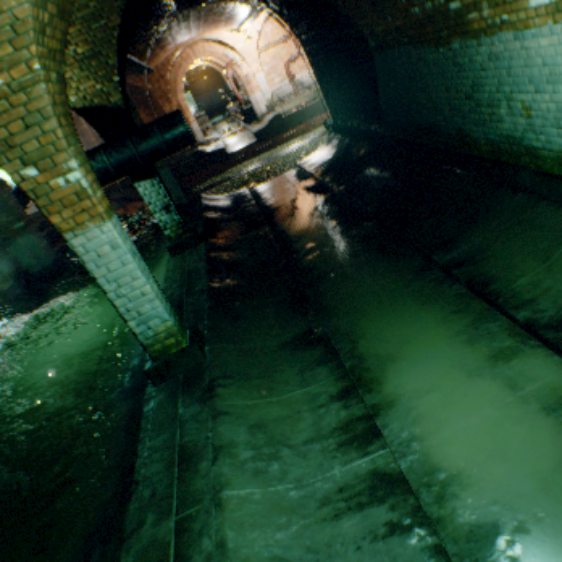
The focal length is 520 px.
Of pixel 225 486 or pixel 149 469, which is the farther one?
pixel 149 469

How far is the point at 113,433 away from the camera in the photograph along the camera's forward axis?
6021 millimetres

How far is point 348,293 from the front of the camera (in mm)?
6959

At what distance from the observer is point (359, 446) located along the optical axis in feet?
13.5

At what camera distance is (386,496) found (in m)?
3.56

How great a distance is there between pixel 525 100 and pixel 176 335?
467 centimetres

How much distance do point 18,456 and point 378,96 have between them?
867cm

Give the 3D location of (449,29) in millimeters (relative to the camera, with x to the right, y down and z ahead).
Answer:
(2163, -3146, 6460)

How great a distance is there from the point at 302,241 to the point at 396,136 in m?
3.04

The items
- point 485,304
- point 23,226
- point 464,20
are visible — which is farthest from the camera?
point 23,226

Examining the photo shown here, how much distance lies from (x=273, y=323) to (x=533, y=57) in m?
4.21

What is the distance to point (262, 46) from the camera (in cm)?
2802

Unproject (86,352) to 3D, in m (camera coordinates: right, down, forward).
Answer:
(-3.31, 1.28, 9.40)

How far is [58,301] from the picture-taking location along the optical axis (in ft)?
42.7

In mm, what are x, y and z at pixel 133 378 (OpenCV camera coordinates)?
(-1869, 1295, 6941)

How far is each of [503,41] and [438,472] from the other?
15.0 feet

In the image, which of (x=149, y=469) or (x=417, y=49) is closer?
(x=149, y=469)

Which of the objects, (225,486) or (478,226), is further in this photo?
(478,226)

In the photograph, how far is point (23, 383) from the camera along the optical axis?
9418mm

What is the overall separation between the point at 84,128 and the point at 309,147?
1150 cm

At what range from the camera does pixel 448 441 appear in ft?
12.8

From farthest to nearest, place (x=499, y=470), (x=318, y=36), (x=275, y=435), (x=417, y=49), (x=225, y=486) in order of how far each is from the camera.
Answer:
(x=318, y=36) > (x=417, y=49) > (x=275, y=435) > (x=225, y=486) > (x=499, y=470)

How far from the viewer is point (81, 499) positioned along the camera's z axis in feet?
17.2
